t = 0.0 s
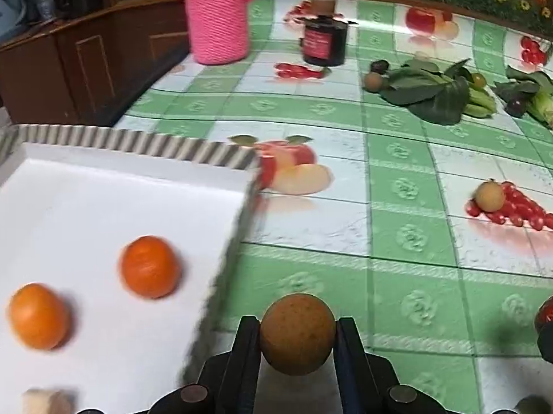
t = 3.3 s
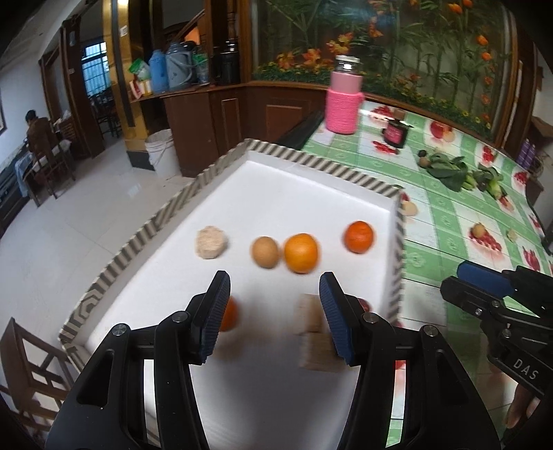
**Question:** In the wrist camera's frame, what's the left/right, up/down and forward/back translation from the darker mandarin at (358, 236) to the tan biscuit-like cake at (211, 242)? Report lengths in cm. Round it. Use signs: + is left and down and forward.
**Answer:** (14, 0, -1)

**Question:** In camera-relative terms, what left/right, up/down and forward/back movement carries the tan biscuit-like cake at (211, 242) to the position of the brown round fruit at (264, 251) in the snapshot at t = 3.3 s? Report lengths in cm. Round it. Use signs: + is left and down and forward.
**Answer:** (-5, 1, -1)

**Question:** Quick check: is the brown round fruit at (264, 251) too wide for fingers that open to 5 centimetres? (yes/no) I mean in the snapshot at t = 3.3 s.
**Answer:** no

